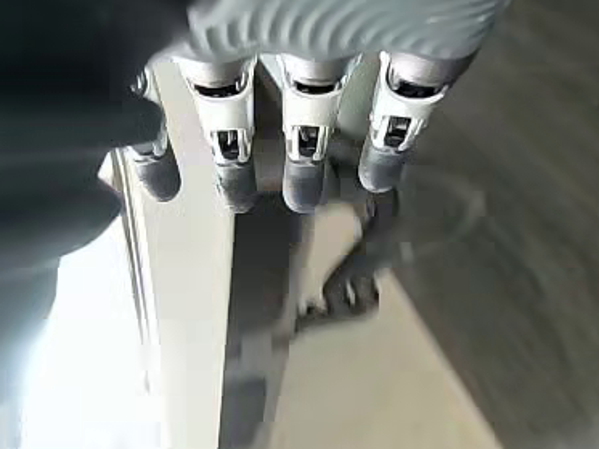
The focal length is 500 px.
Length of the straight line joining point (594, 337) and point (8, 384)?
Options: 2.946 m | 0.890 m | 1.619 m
0.890 m
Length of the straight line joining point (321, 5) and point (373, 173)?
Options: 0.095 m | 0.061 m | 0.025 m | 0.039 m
0.095 m
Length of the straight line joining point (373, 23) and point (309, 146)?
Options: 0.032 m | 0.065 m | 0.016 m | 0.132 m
0.065 m
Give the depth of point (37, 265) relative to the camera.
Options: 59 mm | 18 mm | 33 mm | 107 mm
59 mm
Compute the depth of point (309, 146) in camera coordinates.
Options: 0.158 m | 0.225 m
0.158 m
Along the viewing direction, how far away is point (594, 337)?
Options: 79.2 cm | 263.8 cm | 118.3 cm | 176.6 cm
79.2 cm
